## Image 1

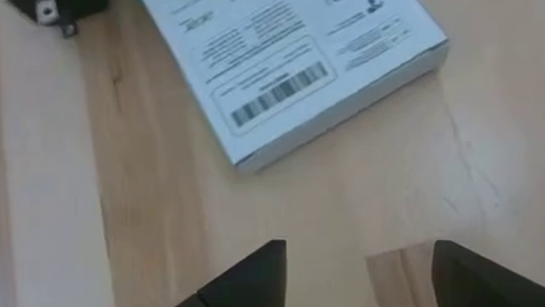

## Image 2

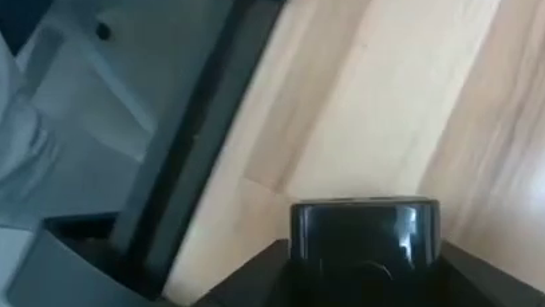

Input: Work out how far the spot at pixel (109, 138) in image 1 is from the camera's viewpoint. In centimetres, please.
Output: I'd say 17.8 centimetres.
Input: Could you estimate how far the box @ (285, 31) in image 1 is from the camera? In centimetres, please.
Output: Roughly 15.6 centimetres.
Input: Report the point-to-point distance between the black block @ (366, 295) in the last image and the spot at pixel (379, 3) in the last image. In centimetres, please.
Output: I'd say 7.9 centimetres.
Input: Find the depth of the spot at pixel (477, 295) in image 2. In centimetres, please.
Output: It's roughly 7.3 centimetres from the lens.
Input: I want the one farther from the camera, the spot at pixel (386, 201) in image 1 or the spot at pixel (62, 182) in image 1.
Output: The spot at pixel (62, 182) in image 1 lies farther out.
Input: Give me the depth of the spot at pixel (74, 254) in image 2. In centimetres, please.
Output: It's about 12.4 centimetres away.
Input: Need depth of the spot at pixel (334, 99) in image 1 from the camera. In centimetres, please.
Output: 14.7 centimetres.
